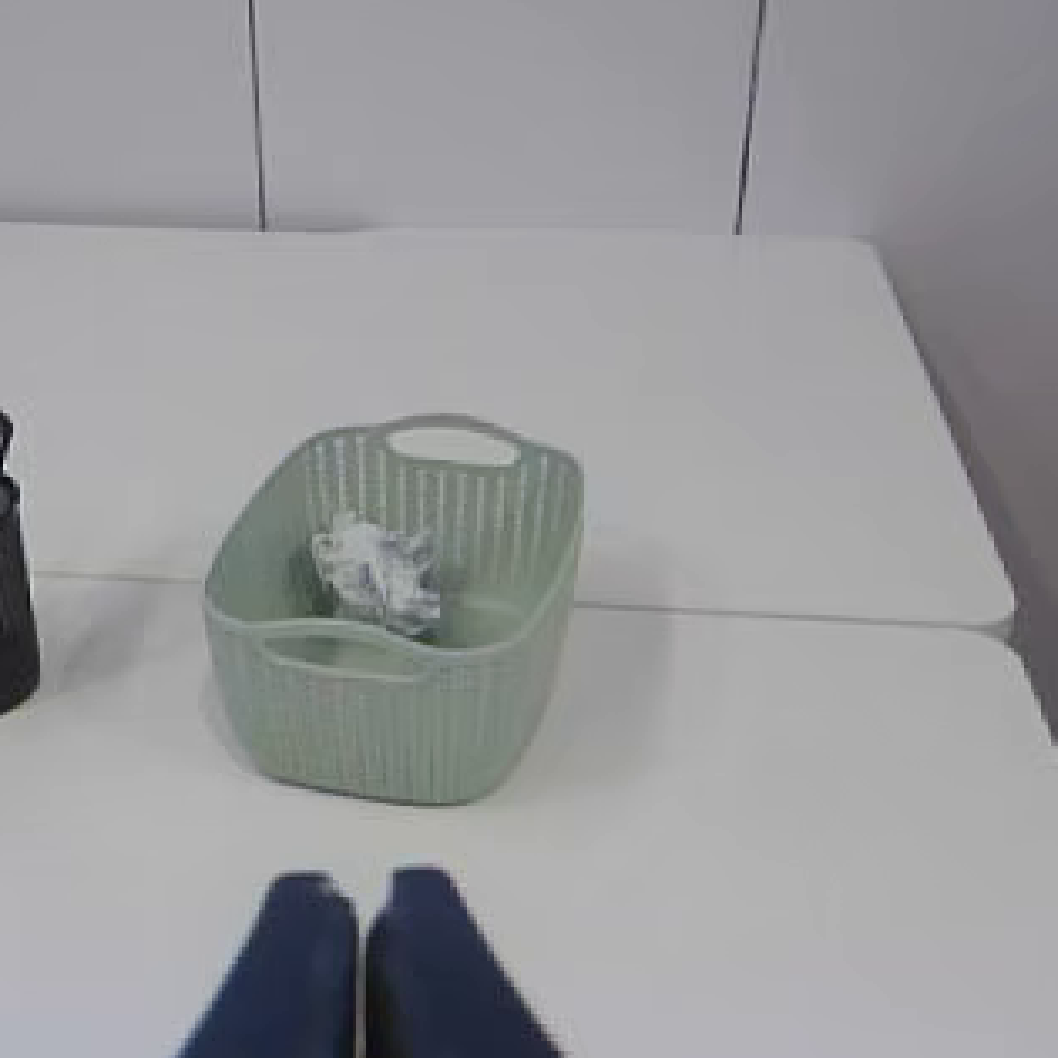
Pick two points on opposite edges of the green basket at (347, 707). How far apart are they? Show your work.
Physical size ≈ 16.1 cm
Edge pixels: (212, 570), (563, 633)
Size in pixels = √((563 - 212)² + (633 - 570)²) = 357 px
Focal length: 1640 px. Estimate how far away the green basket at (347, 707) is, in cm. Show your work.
Depth = focal length · physical size / size in pixels = 1640 · 16.1 / 357 = 74.0 cm
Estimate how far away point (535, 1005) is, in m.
0.620
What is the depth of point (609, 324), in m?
1.196
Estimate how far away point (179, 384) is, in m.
1.126
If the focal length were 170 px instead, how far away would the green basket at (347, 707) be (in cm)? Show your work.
Depth = focal length · physical size / size in pixels = 170 · 16.1 / 357 = 7.7 cm
